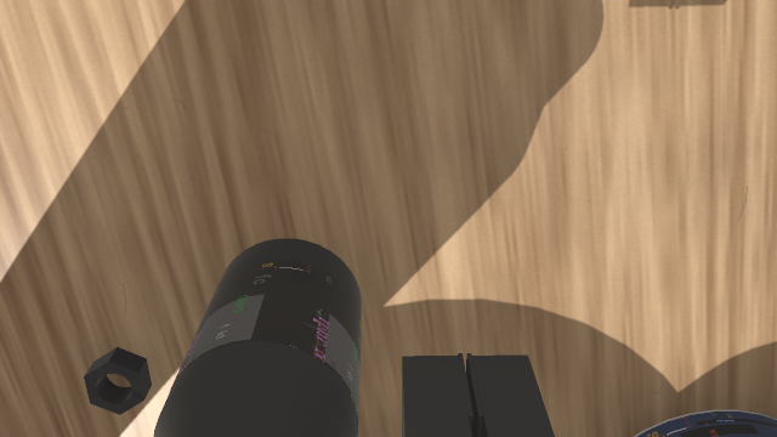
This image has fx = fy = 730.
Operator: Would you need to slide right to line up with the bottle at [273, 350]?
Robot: nope
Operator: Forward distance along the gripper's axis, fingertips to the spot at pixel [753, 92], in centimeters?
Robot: 8.4 cm
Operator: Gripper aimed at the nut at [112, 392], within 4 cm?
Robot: nope
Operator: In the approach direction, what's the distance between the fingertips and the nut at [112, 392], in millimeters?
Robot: 75 mm
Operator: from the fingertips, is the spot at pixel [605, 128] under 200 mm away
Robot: yep
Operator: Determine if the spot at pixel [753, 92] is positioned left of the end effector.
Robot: nope
